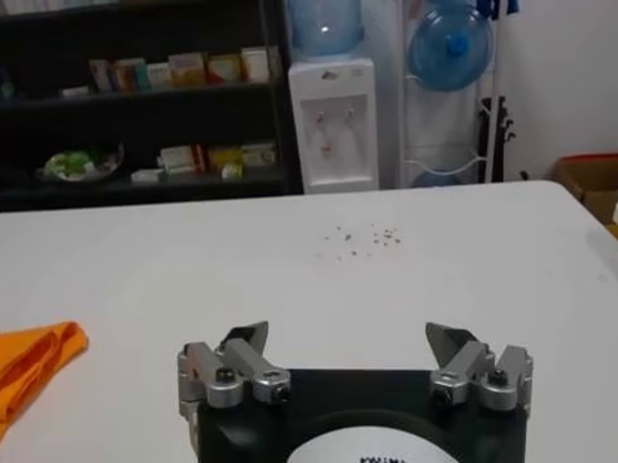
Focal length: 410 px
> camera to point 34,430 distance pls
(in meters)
About 0.360 m from the camera.
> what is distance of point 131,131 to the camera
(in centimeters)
Close to 196.3 cm.
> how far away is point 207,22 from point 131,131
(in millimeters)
My estimate is 622 mm.
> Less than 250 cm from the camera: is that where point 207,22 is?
Yes.
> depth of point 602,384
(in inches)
Looks like 12.7 in.
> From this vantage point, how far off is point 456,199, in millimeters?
Point 456,199 sits about 633 mm away.
